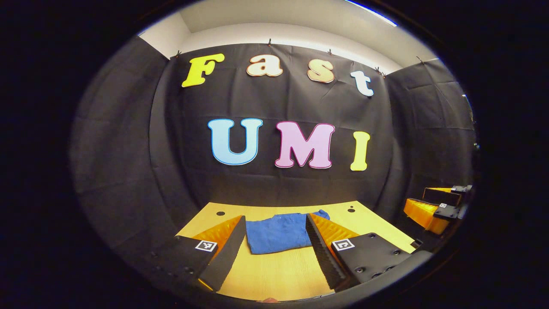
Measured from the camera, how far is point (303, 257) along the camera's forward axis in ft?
1.284

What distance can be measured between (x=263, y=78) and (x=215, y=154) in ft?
2.070

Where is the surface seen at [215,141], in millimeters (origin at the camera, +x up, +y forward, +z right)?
(122, 787, -358)

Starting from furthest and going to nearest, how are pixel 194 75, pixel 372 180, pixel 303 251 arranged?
pixel 372 180
pixel 194 75
pixel 303 251

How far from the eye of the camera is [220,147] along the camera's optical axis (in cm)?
79.6

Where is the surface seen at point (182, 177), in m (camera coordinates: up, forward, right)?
(-0.155, 0.842, -0.670)

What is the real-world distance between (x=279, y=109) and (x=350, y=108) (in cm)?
50.6

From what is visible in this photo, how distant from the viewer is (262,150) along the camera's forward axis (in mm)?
815

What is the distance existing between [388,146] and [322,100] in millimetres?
698

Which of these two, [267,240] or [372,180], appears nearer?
[267,240]

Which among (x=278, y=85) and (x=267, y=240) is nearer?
(x=267, y=240)

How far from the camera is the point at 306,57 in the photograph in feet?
2.379

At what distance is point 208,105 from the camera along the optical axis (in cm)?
74.8

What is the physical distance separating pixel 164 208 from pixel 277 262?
88.4 centimetres

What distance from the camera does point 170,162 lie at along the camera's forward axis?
78.1cm

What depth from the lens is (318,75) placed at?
0.745m

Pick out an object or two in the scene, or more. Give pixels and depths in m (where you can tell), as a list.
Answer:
- garment (279, 231): 0.576 m
- counter (279, 274)

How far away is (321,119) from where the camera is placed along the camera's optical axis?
790mm
